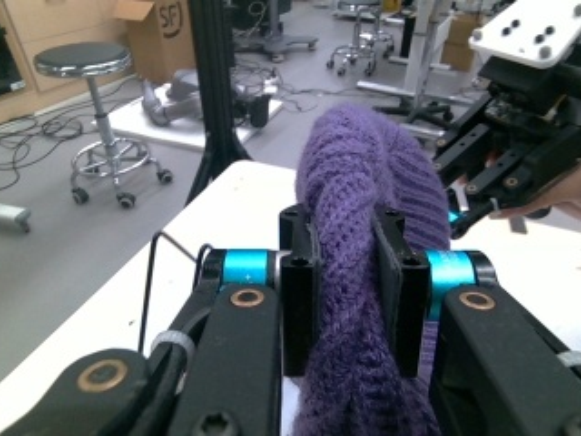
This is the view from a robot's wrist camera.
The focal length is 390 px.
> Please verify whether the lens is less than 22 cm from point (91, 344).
No
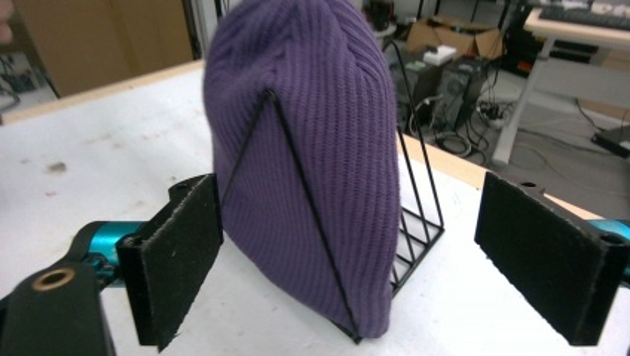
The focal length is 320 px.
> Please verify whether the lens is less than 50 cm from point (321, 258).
Yes
